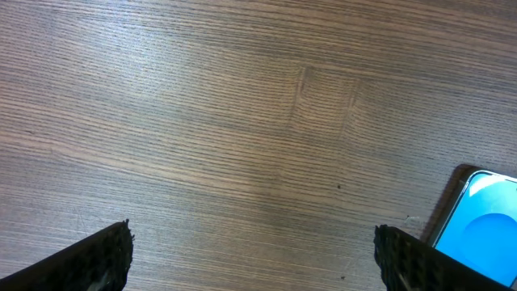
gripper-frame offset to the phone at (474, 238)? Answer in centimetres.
16.0 cm right, 7.3 cm down and 7.2 cm forward

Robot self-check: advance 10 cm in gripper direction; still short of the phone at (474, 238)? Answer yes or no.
No

